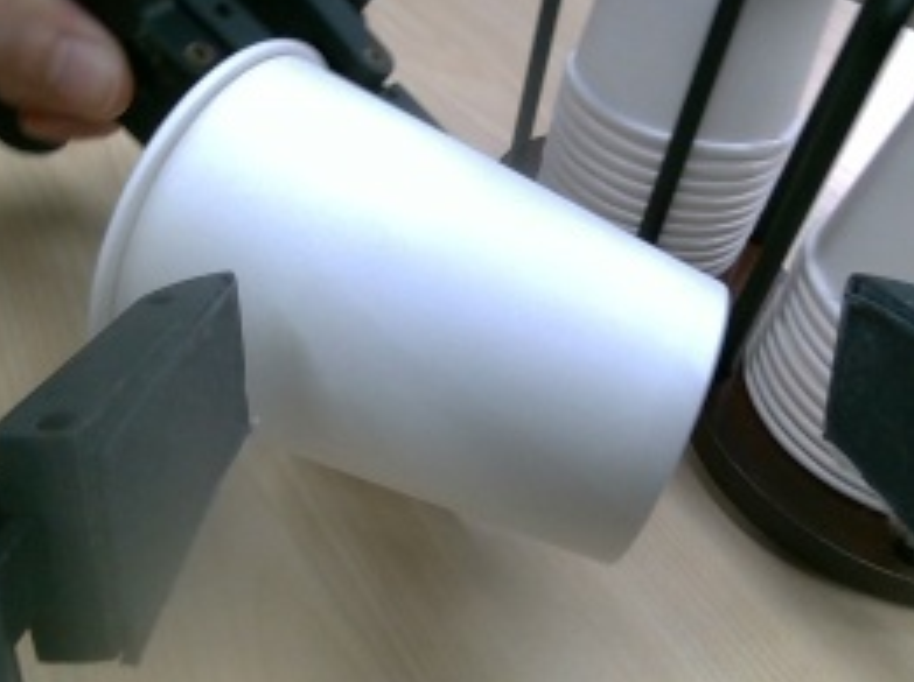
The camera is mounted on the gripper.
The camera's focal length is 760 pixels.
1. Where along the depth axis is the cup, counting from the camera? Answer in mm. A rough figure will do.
Looking through the camera, the cup is about 117 millimeters away.
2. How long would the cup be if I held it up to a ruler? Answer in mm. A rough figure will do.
The true length of the cup, not its pixel size, is 95 millimeters.
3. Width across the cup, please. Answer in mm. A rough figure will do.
To grasp the cup, the gripper must open about 61 millimeters.
